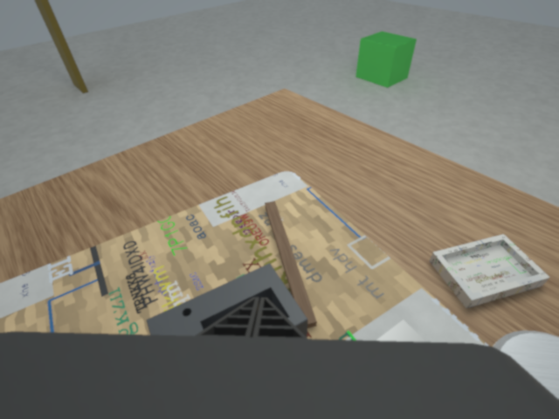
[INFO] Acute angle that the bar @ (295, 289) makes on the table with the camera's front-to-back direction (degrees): 12
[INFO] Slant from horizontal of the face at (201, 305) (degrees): 0
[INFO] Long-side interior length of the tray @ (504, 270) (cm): 7
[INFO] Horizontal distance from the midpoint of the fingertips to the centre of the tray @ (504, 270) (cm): 23
